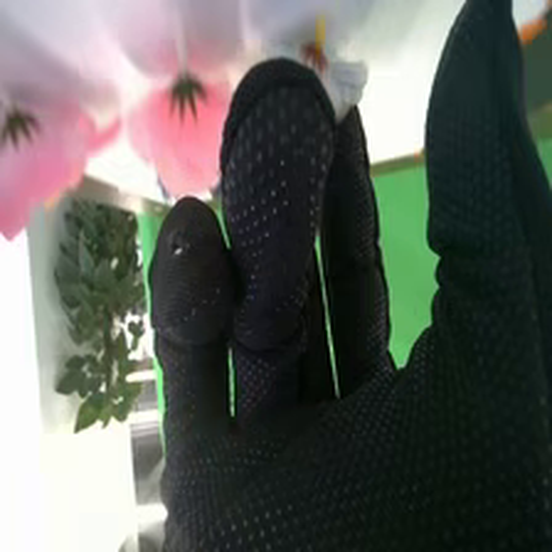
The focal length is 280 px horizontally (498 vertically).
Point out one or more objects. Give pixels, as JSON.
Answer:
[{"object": "leafy green sprig", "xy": [97, 309]}]

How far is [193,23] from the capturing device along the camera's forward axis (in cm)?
11.1
